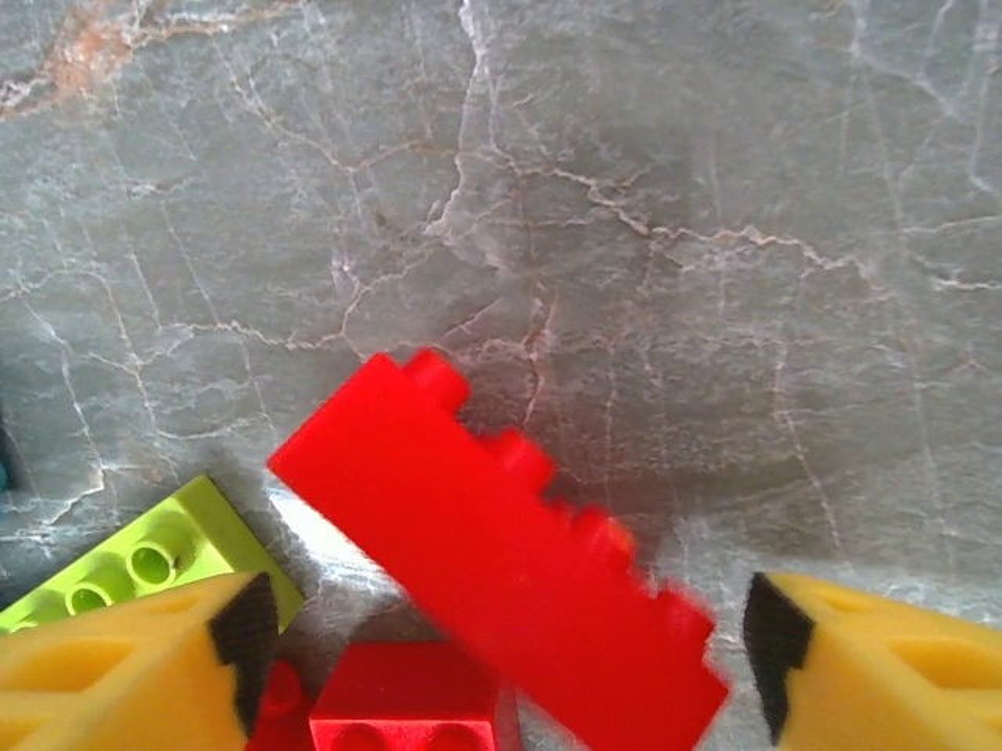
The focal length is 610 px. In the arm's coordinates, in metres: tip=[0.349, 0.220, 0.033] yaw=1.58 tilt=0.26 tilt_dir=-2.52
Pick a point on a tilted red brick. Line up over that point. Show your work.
Tilted red brick: pixel (486, 548)
Where the gripper would land: (509, 600)
Error right in the picture ≈ -0.002 m
Error up in the picture ≈ 0.013 m
Picture right, in the arm's axes = (cos(yaw), sin(yaw)) = (cos(1.58), sin(1.58)) = (-0.009, 1.000)
Picture up, in the arm's axes = (-sin(yaw), cos(yaw)) = (-1.000, -0.009)
Move = error right × picture right + error up × picture up = -0.002 × (-0.009, 1.000) + 0.013 × (-1.000, -0.009) = (-0.013, -0.002) m
Goal = tip + move = (0.349, 0.220) + (-0.013, -0.002) = (0.336, 0.218) m
Distance to move = √((-0.013)² + (-0.002)²) = 0.013 m
Lined up before moving (within 0.02 m)? 0.013 < 0.02, so yes
